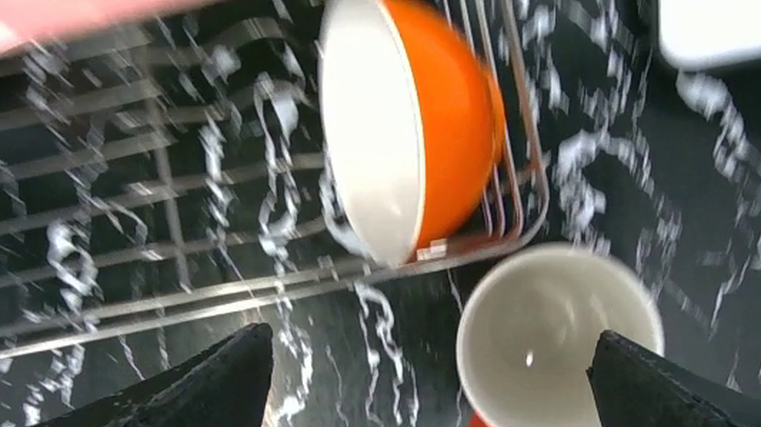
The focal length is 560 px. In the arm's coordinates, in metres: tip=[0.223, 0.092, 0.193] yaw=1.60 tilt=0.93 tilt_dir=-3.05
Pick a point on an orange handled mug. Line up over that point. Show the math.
Orange handled mug: pixel (534, 319)
Going straight down, the gripper lands at: (457, 322)
Offset right in the image ≈ 0.044 m
Offset up in the image ≈ 0.003 m
Image right, in the arm's axes = (cos(yaw), sin(yaw)) = (cos(1.60), sin(1.60)) = (-0.029, 1.000)
Image up, in the arm's axes = (-sin(yaw), cos(yaw)) = (-1.000, -0.029)
Move = offset right × image right + offset up × image up = 0.044 × (-0.029, 1.000) + 0.003 × (-1.000, -0.029) = (-0.004, 0.044) m
Target = tip + move = (0.223, 0.092) + (-0.004, 0.044) = (0.219, 0.136) m
Distance to move = √((-0.004)² + 0.044²) = 0.044 m
Already lined up (within 0.02 m)? 0.044 ≥ 0.02, so no
